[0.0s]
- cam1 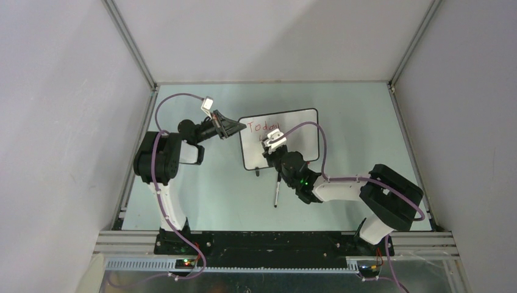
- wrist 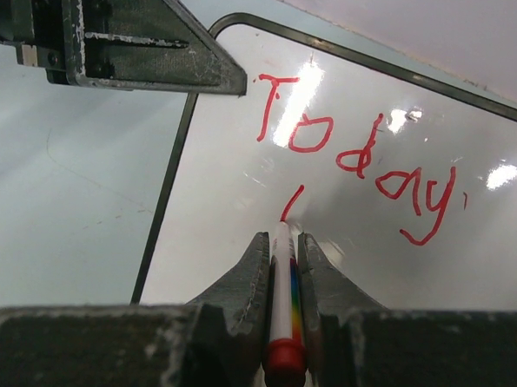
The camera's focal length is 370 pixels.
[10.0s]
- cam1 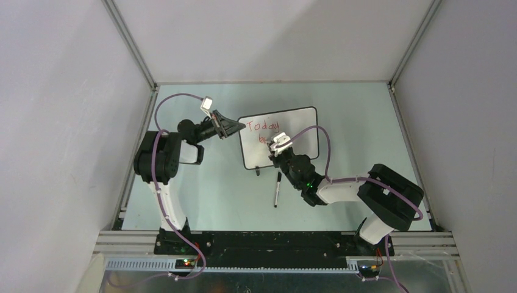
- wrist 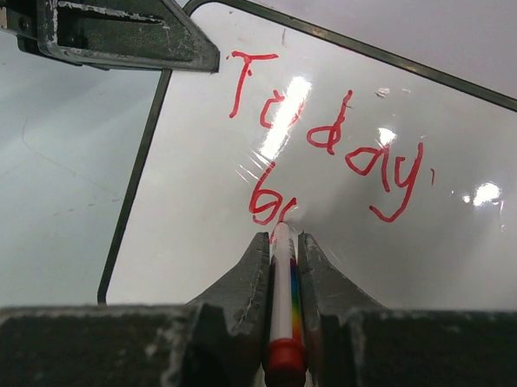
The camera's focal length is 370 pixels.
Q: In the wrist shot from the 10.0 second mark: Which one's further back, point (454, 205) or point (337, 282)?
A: point (454, 205)
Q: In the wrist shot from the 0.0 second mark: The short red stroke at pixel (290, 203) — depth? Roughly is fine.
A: 21 cm
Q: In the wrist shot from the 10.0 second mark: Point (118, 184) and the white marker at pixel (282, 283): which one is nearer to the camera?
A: the white marker at pixel (282, 283)
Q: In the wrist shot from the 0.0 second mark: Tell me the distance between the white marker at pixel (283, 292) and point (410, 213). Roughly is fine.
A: 12 cm
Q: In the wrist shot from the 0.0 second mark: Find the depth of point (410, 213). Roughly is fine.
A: 19 cm
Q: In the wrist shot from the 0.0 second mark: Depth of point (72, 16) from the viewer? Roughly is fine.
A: 18 cm
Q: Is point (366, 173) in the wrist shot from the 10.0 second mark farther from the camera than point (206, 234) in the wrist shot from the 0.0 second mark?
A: no
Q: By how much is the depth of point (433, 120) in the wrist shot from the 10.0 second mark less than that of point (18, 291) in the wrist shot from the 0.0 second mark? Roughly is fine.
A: 10 cm
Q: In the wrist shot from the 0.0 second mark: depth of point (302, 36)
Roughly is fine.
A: 19 cm
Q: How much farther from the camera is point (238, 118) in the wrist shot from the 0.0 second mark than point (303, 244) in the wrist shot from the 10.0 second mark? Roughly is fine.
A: 8 cm
